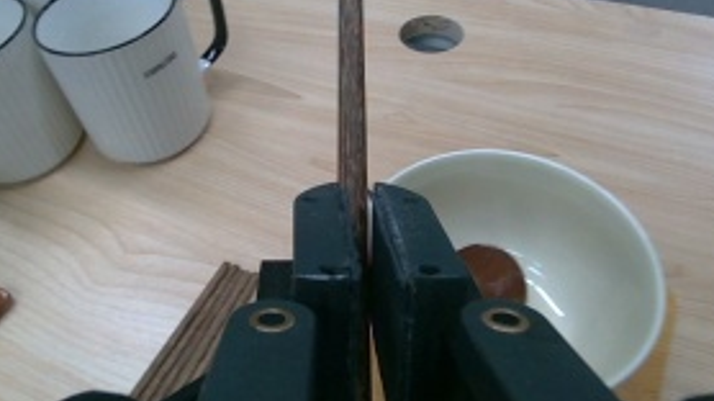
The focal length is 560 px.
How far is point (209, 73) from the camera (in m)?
0.435
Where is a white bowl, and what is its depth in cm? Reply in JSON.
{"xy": [520, 204], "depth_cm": 26.9}
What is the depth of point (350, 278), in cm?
7.6
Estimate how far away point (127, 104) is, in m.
0.330
